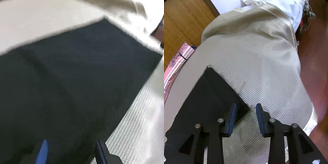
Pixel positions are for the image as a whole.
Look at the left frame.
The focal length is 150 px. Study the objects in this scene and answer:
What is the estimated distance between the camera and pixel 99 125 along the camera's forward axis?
165 mm

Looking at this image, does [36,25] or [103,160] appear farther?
[36,25]

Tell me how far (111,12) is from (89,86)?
579mm

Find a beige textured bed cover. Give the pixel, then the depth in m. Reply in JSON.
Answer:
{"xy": [147, 123], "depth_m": 0.181}

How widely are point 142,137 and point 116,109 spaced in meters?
0.051

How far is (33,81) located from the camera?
0.190 meters

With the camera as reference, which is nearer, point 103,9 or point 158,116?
point 158,116

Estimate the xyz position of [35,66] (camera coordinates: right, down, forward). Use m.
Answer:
(-0.068, -0.024, 0.209)

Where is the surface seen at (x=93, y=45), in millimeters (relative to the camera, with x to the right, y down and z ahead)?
(24, -72, 284)

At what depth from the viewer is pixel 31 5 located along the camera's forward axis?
1.248ft

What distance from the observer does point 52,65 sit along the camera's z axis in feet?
0.718

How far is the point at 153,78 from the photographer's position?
259 mm

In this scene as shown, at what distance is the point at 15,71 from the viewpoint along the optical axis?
0.633ft

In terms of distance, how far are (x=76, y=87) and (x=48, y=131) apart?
74 millimetres

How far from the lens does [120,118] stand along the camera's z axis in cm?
17.7

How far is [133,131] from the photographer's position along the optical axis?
167 mm

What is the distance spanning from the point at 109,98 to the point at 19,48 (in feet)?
0.547

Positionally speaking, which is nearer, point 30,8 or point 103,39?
point 103,39
